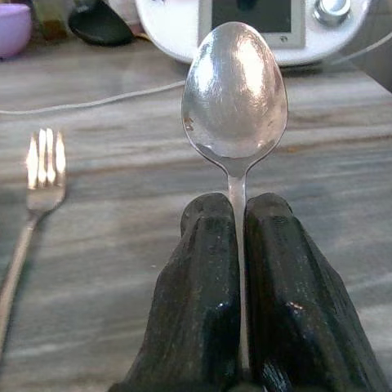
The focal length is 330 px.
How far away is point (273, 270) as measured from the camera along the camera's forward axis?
0.215ft

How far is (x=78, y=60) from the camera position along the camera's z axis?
46.8cm

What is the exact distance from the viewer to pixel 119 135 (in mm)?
278

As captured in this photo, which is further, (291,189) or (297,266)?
(291,189)

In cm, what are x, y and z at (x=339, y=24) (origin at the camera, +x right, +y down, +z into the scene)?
(15.8, -18.8, 35.6)

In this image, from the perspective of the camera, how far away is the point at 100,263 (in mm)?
167

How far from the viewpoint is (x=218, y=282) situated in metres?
0.062

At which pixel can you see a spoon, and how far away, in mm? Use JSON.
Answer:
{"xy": [235, 94], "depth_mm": 121}

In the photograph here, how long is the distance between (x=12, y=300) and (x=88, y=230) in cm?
5.0

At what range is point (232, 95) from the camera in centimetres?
12.1

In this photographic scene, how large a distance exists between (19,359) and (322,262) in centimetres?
12.2

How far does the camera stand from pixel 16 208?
7.98 inches

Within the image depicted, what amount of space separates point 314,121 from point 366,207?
0.116 metres

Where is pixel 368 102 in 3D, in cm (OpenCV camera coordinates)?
(16.6, -9.0, 31.0)

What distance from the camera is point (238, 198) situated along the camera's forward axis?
0.386 feet

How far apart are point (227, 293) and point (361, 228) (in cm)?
14.2

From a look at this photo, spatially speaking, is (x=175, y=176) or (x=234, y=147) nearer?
(x=234, y=147)

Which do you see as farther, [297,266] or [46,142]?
[46,142]
